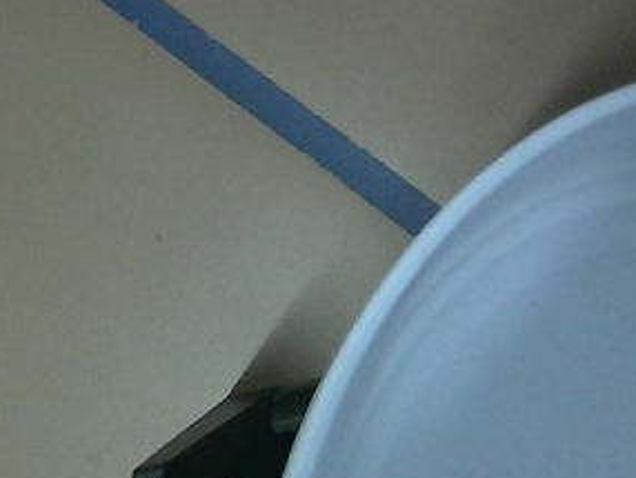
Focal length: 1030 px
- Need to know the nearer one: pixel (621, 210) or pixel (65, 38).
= pixel (621, 210)
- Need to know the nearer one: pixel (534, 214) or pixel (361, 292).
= pixel (534, 214)
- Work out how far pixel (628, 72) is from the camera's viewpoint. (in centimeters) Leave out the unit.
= 27
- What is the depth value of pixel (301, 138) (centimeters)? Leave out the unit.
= 29
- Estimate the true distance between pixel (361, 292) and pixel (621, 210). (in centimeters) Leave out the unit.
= 10
